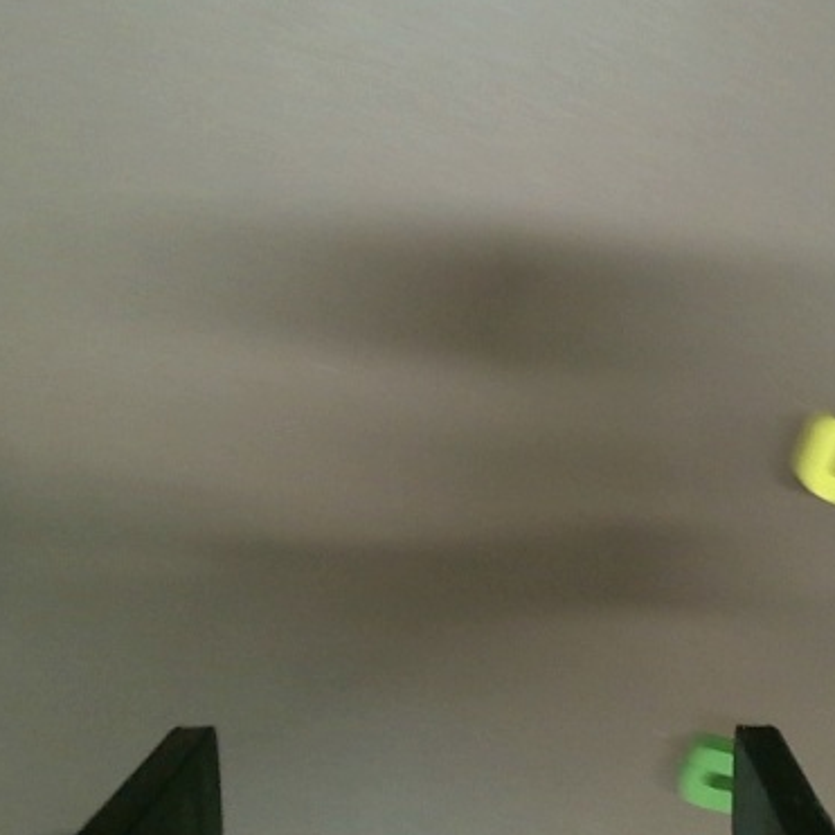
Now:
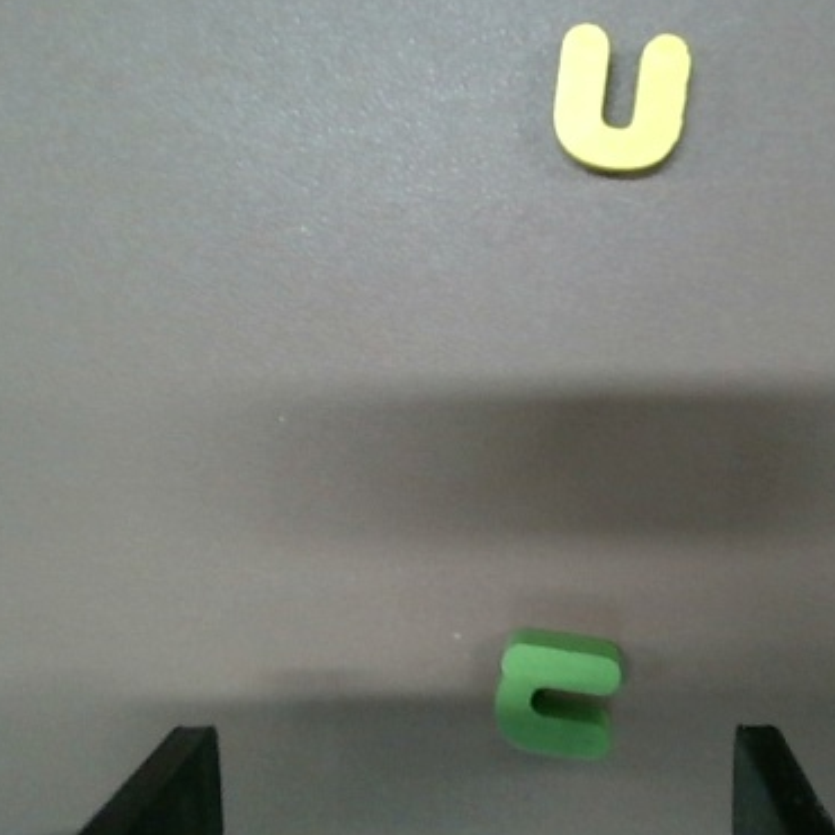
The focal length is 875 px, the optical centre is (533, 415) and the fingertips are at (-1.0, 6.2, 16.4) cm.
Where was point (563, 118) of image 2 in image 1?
[807, 469]
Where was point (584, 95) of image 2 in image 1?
[820, 456]
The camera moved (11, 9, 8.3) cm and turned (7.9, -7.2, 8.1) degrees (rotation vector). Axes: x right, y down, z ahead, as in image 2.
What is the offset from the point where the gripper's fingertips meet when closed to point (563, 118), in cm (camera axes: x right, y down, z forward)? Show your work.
In image 1: (807, 469)
Lens distortion: small
With the camera's turn undone = (807, 469) rotated by (-7.9, 7.2, -8.1) degrees = (953, 547)
Shift in y = 547 - 118 = 429 px
Pixels from centre = 547 - 415 = 132 px
Depth = (focal length * move down - pixels from centre * move ahead) / shift = (875 * 9 - 132 * 8.3) / 429 = (7875 - 1095.6) / 429 = 6779.4 / 429 = 15.8 cm
Right of the camera = (x - centre x) * depth / focal length = (563 - 533) * 15.8 / 875 = 0.5 cm
Down from the camera = (y - centre y) * depth / focal length = (118 - 415) * 15.8 / 875 = -5.4 cm
Offset = (right, down, depth) - fingertips = (0.5, -5.4, 15.8) - (-1.0, 6.2, 16.4) = (1.5, -11.6, -0.6) cm
Would the fingertips close on that exact spot? no
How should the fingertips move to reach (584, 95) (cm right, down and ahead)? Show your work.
In image 1: (820, 456)
Lens distortion: small
With the camera's turn undone = (820, 456) rotated by (-7.9, 7.2, -8.1) degrees = (964, 532)
Shift in y = 532 - 95 = 437 px
Pixels from centre = 532 - 415 = 117 px
Depth = (focal length * move down - pixels from centre * move ahead) / shift = (875 * 9 - 117 * 8.3) / 437 = (7875 - 971.1) / 437 = 6903.9 / 437 = 15.8 cm
Right of the camera = (x - centre x) * depth / focal length = (584 - 533) * 15.8 / 875 = 0.9 cm
Down from the camera = (y - centre y) * depth / focal length = (95 - 415) * 15.8 / 875 = -5.8 cm
Offset = (right, down, depth) - fingertips = (0.9, -5.8, 15.8) - (-1.0, 6.2, 16.4) = (1.9, -12.0, -0.6) cm
Would the fingertips close on that exact spot? no
